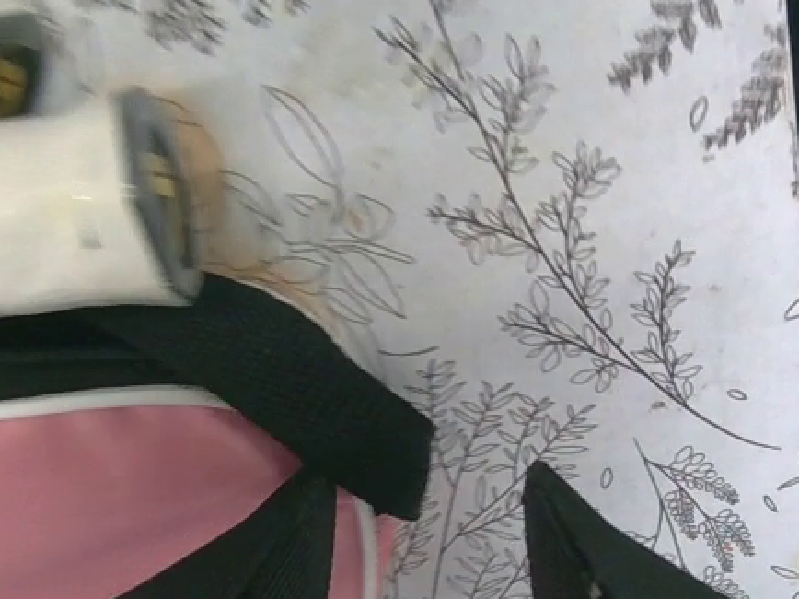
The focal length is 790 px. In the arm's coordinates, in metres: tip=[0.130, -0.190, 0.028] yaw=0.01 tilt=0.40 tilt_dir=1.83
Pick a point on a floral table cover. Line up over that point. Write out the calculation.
Floral table cover: pixel (578, 198)
Where the gripper would land: (441, 430)
Error right in the picture: about 0.024 m
Error up in the picture: about 0.047 m
Picture right, in the arm's axes = (cos(yaw), sin(yaw)) = (cos(0.01), sin(0.01)) = (1.000, 0.010)
Picture up, in the arm's axes = (-sin(yaw), cos(yaw)) = (-0.010, 1.000)
Move = error right * picture right + error up * picture up = 0.024 * (1.000, 0.010) + 0.047 * (-0.010, 1.000) = (0.024, 0.047) m
Target = tip + move = (0.130, -0.190) + (0.024, 0.047) = (0.154, -0.143) m
Length of the move = sqrt(0.024^2 + 0.047^2) = 0.053 m
Lined up to begin with (within 0.02 m)? 0.053 >= 0.02, so no
